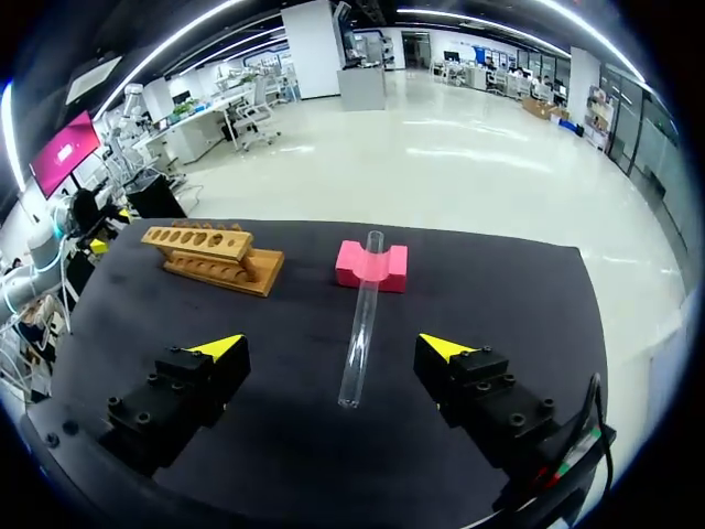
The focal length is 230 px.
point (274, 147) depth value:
2.66 metres.
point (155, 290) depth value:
0.32 metres.
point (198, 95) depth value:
4.31 metres.
